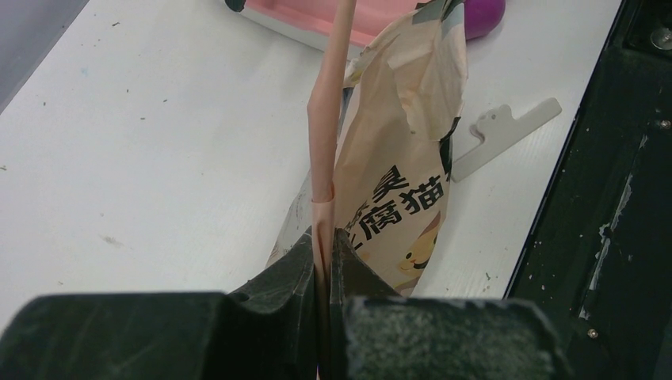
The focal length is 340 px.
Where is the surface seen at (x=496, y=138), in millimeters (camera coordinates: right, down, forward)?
(177, -63, 388)

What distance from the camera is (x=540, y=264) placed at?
1.151ft

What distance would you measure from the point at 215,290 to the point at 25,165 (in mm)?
327

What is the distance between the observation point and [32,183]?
44.8 cm

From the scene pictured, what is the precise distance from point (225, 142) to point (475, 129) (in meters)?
0.303

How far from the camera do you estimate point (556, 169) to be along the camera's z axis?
0.375 metres

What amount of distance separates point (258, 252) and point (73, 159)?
291 mm

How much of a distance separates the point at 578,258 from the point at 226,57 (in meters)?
0.486

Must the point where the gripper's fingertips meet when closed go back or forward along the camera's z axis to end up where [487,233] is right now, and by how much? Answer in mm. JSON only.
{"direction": "forward", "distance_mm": 216}

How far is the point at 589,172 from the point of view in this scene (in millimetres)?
369

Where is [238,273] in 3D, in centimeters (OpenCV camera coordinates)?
(-11.4, 8.9, 38.5)

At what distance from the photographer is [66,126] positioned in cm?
46.6

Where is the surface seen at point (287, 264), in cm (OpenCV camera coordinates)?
(-1.5, 2.0, 9.8)

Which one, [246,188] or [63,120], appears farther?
[63,120]

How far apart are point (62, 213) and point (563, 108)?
2.046 ft

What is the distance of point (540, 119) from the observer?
1.275 ft

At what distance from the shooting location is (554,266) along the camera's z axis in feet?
1.143

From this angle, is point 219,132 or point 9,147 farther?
point 9,147

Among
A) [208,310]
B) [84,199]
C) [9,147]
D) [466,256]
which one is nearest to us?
[208,310]

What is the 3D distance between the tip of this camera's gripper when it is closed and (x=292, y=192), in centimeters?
25.9

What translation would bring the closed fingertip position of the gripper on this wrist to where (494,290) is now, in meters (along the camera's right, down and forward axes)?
(0.162, 0.082, 0.201)

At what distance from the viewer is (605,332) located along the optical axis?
32.5 cm

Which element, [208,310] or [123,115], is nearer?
[208,310]

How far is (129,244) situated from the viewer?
0.410 meters

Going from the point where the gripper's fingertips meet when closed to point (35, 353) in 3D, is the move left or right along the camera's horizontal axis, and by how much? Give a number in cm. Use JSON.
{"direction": "left", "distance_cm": 2.2}

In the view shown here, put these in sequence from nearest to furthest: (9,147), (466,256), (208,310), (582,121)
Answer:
(208,310)
(466,256)
(582,121)
(9,147)

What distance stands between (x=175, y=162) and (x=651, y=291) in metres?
0.536
